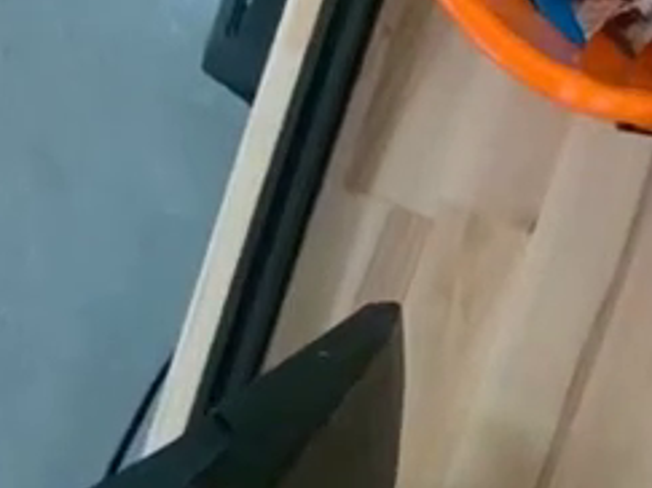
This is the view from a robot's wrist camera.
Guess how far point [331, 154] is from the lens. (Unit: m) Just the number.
0.396
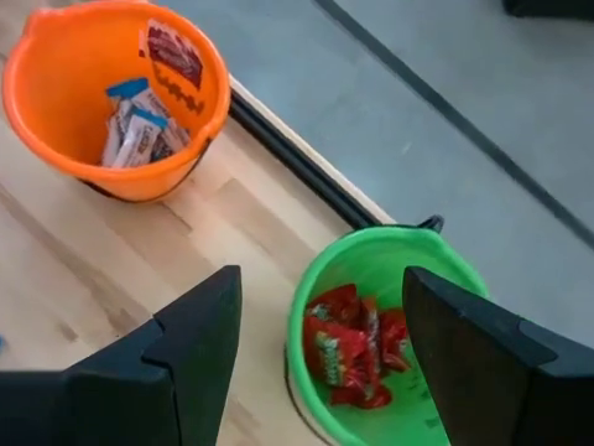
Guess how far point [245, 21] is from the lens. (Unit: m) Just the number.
1.595
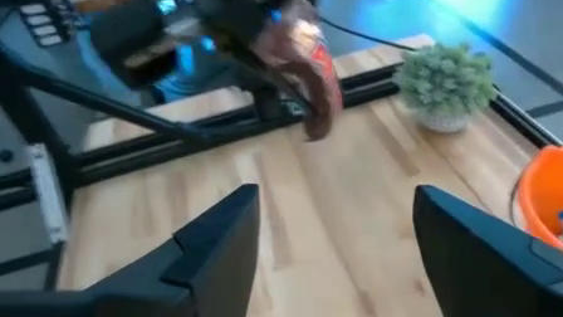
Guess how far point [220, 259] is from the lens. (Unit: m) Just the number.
0.075
